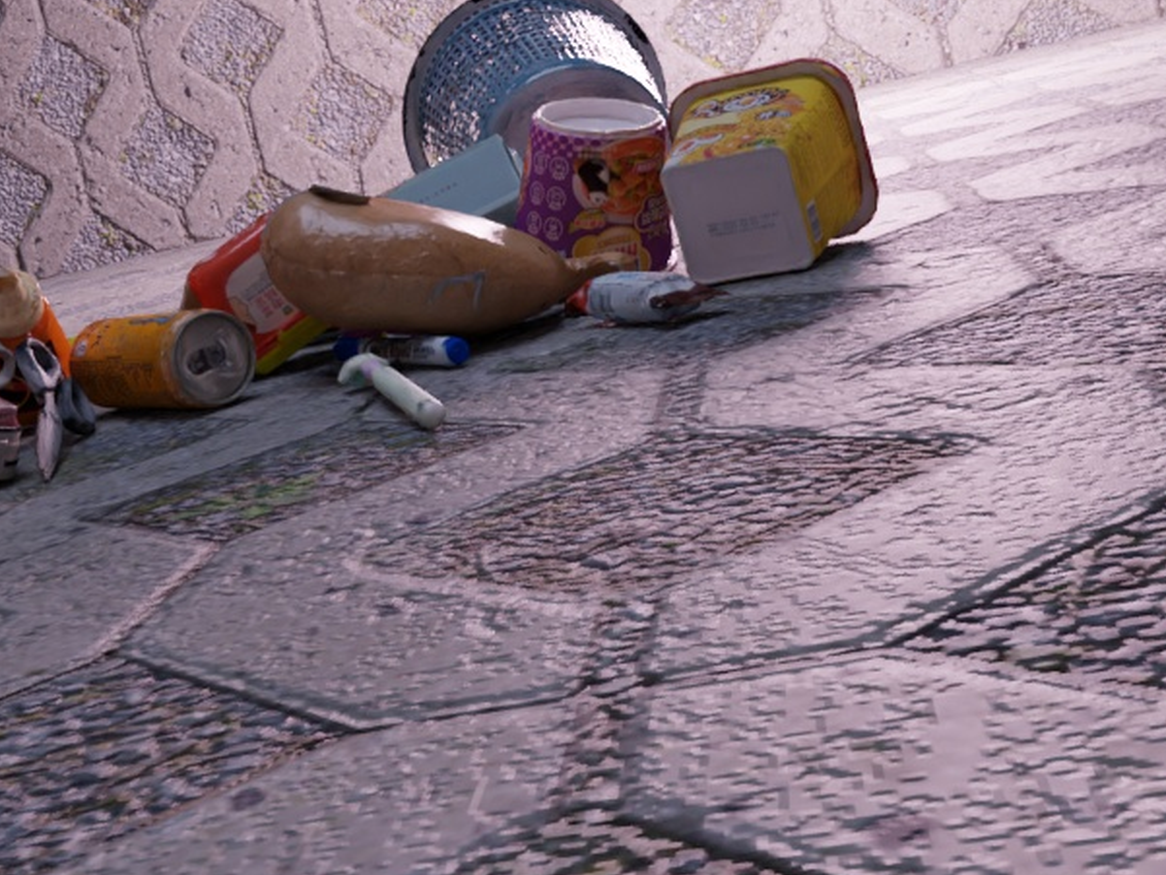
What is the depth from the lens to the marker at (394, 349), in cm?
101.5
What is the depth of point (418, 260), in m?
0.995
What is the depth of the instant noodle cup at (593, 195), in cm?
113.2
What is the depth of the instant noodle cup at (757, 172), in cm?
105.2
